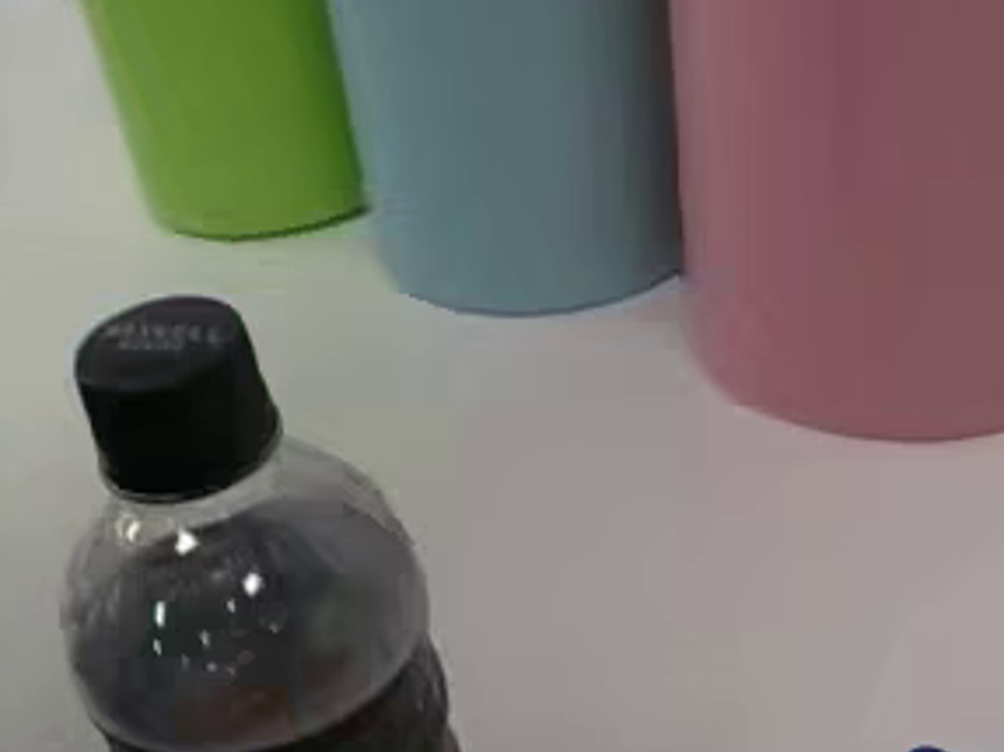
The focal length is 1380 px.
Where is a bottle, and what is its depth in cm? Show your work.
Pixel: (260, 659)
Edges: (109, 746), (428, 640)
Span in pixels = √((428 − 109)² + (746 − 640)²) = 336 px
True span ≈ 6.1 cm
Depth = focal length × true span ÷ span in pixels = 1380 × 6.1 ÷ 336 = 25.1 cm
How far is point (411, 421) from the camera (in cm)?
51.4
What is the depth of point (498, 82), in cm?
50.5
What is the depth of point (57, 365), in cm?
58.8
